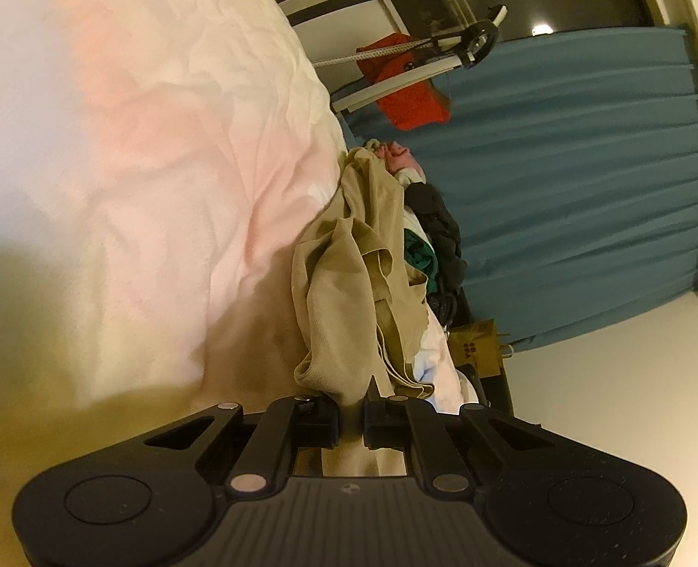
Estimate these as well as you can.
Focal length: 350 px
point x=604, y=242 depth (from camera) (m):
1.49
point x=394, y=18 depth from viewpoint (m):
1.13
estimated 3D distance, point x=606, y=223 to point x=641, y=351 (m):
0.83
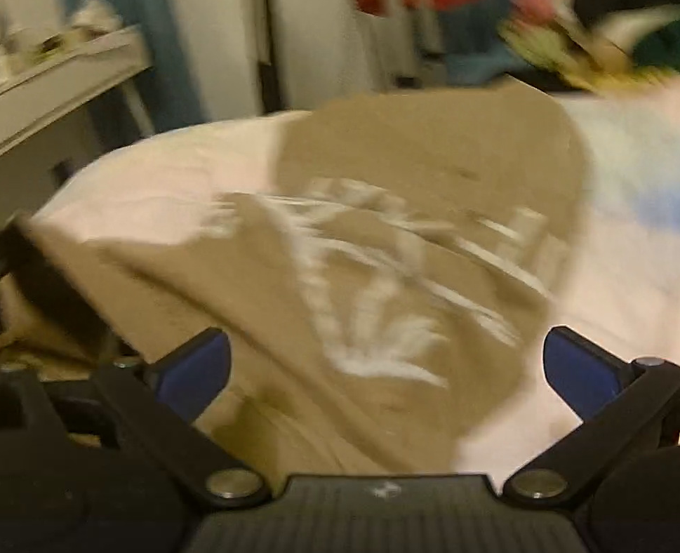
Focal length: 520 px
point x=6, y=176 depth (from camera) (m):
1.49
point x=200, y=28 depth from viewpoint (m):
1.67
estimated 3D distance, point x=519, y=27 to point x=660, y=175 (m):
0.96
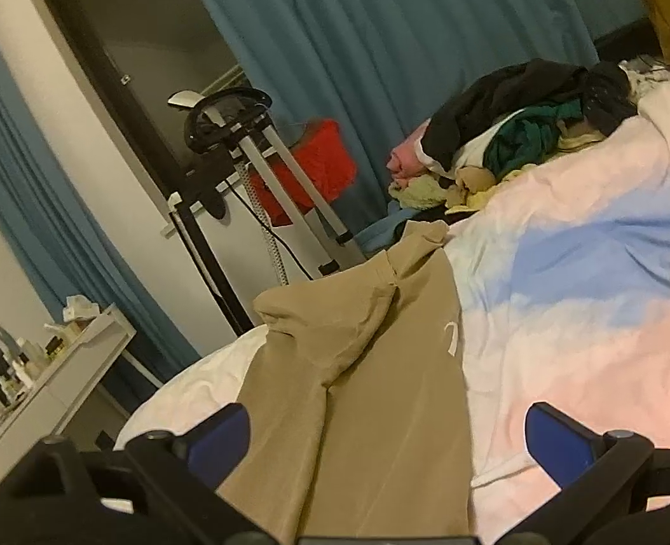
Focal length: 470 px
point x=397, y=200 depth (from camera) (m):
1.47
point x=129, y=157 depth from viewpoint (m):
1.79
estimated 3D distance, point x=397, y=200 to point x=372, y=37 (m):
0.57
